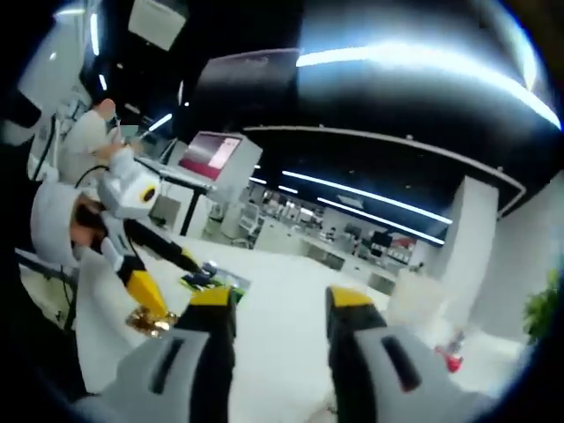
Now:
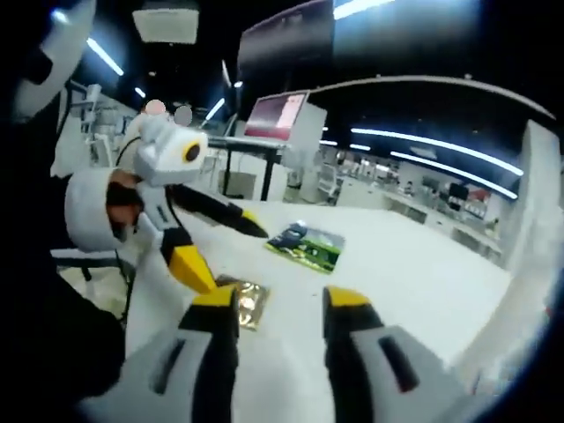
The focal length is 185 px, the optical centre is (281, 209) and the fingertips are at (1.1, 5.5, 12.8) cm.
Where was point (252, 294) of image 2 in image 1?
[169, 320]
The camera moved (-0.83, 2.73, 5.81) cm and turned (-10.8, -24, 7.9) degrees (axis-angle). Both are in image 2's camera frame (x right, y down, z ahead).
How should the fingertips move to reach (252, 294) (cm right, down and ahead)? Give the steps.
In image 1: (169, 320)
Lens distortion: too large to triangulate
Estimated depth ≈ 18.7 cm
Right of the camera ≈ -3.2 cm
Down from the camera ≈ 9.4 cm
From the fingertips = (right, down, depth) - fingertips = (-3.2, 9.4, 18.7) - (1.1, 5.5, 12.8) = (-4.3, 3.9, 5.9) cm
Between the fingers? no
